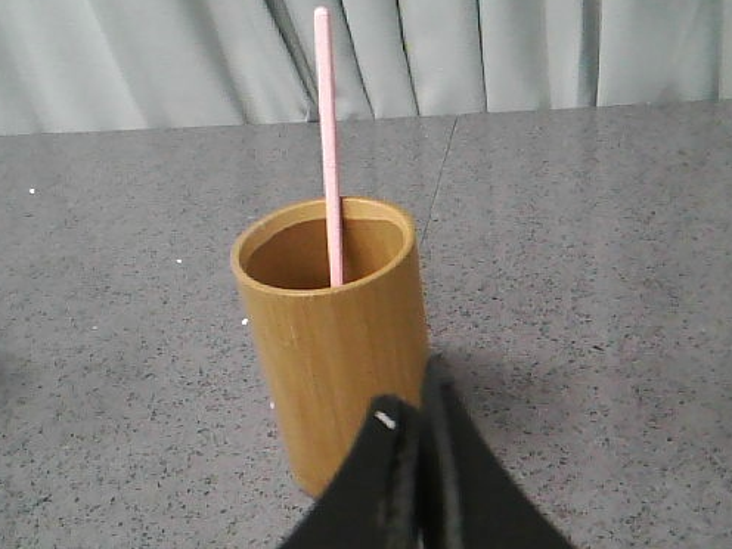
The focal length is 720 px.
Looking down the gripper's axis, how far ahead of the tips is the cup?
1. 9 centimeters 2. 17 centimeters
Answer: 2. 17 centimeters
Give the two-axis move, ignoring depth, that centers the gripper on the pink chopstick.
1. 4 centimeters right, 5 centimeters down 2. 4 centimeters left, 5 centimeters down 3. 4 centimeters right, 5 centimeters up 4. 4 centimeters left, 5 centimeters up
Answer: 4. 4 centimeters left, 5 centimeters up
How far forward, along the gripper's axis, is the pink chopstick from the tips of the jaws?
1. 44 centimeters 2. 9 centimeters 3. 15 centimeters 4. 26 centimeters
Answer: 4. 26 centimeters
